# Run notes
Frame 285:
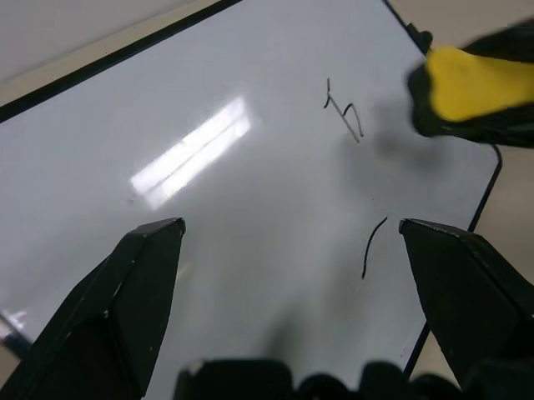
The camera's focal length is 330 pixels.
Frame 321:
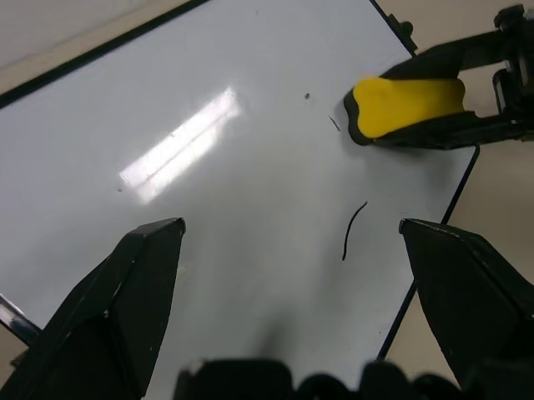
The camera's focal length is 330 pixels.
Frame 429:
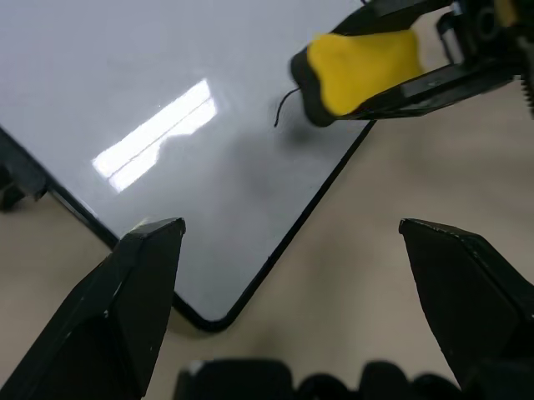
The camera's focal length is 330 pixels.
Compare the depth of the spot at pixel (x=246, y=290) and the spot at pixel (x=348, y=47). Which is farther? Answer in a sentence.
From the camera's viewpoint, the farther of the spot at pixel (x=246, y=290) and the spot at pixel (x=348, y=47) is the spot at pixel (x=246, y=290).
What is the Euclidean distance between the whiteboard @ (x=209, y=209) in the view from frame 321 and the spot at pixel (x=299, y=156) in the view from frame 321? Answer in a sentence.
A string stretched from the whiteboard @ (x=209, y=209) in the view from frame 321 to the spot at pixel (x=299, y=156) in the view from frame 321 would measure 5.9 cm.
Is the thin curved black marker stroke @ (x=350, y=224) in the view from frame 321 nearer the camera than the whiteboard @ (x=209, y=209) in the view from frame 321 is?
nope
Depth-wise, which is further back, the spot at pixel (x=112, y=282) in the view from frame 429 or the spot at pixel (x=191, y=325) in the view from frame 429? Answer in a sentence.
Checking the spot at pixel (x=112, y=282) in the view from frame 429 against the spot at pixel (x=191, y=325) in the view from frame 429, the farther from the camera turns out to be the spot at pixel (x=191, y=325) in the view from frame 429.
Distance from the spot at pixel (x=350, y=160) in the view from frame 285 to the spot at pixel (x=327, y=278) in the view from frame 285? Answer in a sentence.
The distance separating the spot at pixel (x=327, y=278) in the view from frame 285 and the spot at pixel (x=350, y=160) in the view from frame 285 is roughly 6.8 cm.
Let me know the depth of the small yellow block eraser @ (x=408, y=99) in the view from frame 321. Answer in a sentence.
In camera coordinates, the small yellow block eraser @ (x=408, y=99) in the view from frame 321 has a depth of 18.1 cm.
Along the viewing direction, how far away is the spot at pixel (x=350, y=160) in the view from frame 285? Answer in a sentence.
From the lens, the spot at pixel (x=350, y=160) in the view from frame 285 is about 18.3 cm away.
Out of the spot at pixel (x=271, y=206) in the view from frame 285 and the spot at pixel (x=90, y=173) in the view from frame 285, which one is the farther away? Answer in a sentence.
As for the spot at pixel (x=271, y=206) in the view from frame 285 and the spot at pixel (x=90, y=173) in the view from frame 285, the farther away is the spot at pixel (x=271, y=206) in the view from frame 285.
